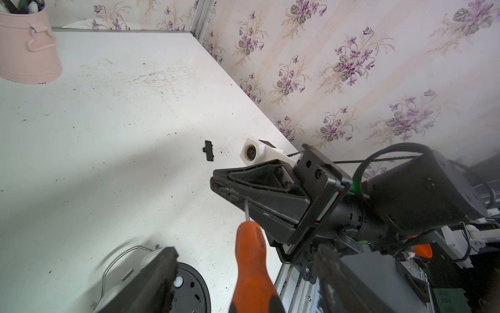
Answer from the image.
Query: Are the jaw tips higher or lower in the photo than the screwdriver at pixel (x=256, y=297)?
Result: higher
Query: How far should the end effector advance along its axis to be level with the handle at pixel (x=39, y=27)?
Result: approximately 26 cm
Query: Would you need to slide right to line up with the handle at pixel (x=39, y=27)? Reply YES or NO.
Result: NO
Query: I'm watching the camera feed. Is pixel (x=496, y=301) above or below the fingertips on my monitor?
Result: below
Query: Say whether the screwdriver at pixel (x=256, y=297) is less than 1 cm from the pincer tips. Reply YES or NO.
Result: NO
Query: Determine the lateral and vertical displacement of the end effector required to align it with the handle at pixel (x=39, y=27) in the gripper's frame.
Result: left 32 cm, up 13 cm
